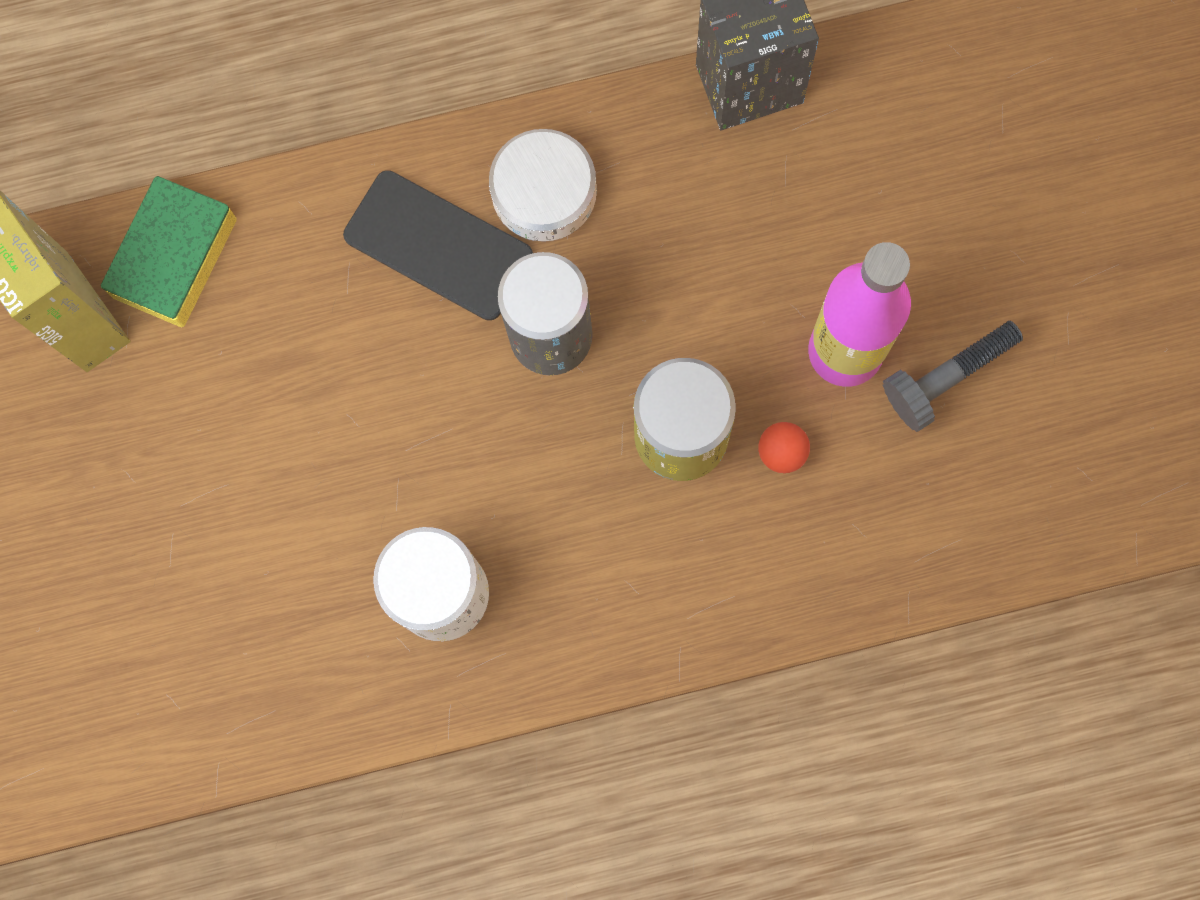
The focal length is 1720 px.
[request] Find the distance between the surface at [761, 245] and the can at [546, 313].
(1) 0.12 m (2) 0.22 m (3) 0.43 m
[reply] (2) 0.22 m
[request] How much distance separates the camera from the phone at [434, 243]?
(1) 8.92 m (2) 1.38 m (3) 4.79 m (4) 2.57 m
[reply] (2) 1.38 m
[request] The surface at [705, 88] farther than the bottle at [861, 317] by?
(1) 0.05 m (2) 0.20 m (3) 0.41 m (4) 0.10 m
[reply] (2) 0.20 m
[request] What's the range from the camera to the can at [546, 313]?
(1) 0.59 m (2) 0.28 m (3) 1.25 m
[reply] (3) 1.25 m
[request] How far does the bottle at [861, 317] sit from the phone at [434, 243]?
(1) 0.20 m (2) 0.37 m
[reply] (2) 0.37 m
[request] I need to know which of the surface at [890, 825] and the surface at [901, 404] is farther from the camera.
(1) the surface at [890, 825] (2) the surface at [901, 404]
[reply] (1) the surface at [890, 825]
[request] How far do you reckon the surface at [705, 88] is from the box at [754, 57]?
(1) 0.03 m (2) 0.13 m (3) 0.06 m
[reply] (2) 0.13 m
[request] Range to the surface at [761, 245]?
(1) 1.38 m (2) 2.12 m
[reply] (1) 1.38 m
